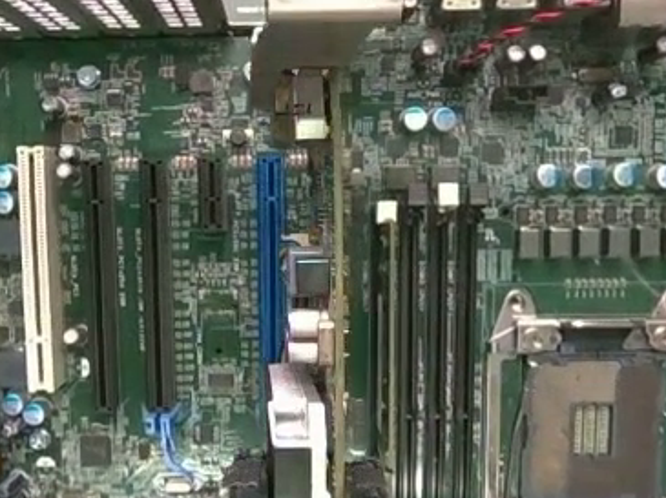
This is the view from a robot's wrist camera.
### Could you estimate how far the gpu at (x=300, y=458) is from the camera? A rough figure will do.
13 centimetres

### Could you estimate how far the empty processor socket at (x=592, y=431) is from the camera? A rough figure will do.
27 centimetres

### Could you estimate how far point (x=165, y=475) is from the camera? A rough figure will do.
26 centimetres

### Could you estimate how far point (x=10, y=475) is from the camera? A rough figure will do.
26 centimetres

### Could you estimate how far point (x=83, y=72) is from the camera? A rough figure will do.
25 centimetres

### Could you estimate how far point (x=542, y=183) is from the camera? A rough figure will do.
25 centimetres

